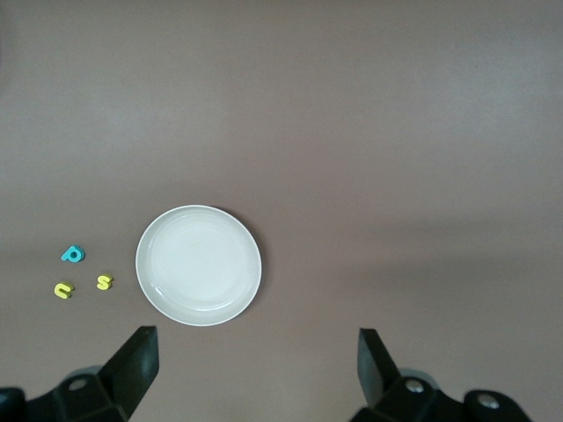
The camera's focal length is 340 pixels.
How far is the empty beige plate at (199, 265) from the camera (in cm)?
53.7
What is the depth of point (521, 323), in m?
0.561
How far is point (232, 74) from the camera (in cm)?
50.7
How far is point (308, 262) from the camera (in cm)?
55.2
